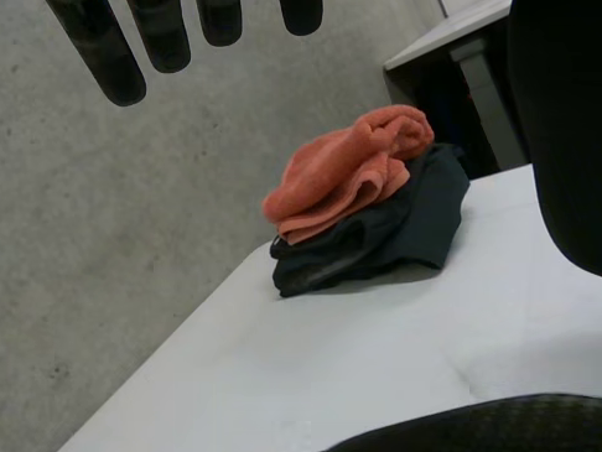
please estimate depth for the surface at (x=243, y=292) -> 78.0 centimetres
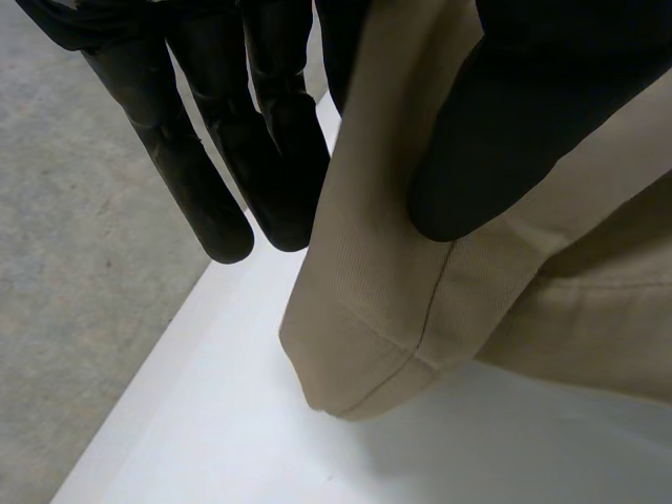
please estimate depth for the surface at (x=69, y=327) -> 46.5 centimetres
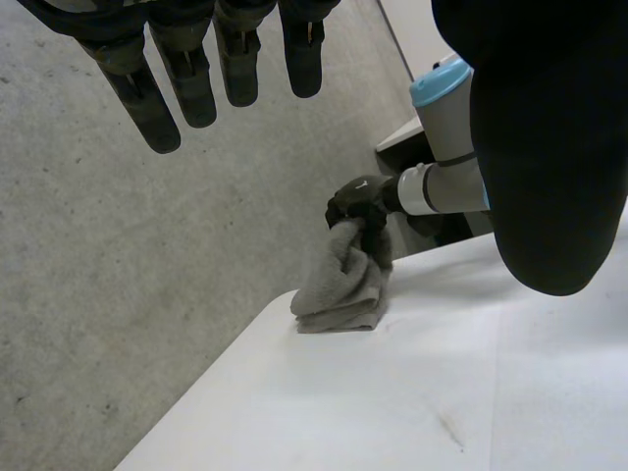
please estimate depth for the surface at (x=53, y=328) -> 56.3 centimetres
